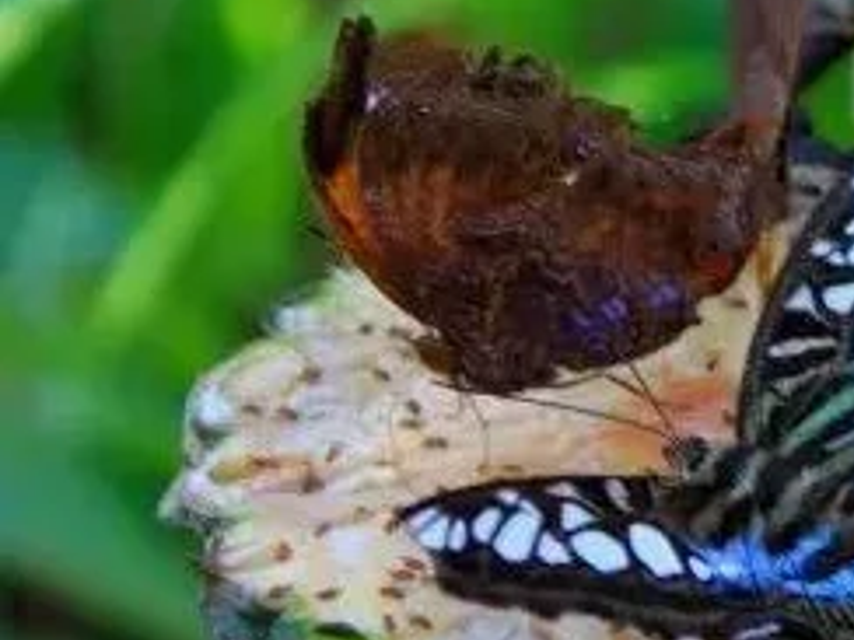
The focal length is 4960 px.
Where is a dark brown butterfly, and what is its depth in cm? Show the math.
Position in the image: (558, 183)
Edges: (355, 260), (789, 92)
Size in the image = √((789 - 355)² + (260 - 92)²) = 465 px
Physical size ≈ 4.8 cm
Distance = focal length · physical size / size in the image = 4960 · 4.8 / 465 = 51.2 cm
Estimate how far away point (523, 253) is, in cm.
50.6
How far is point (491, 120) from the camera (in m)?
0.503
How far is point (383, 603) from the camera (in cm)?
50.5
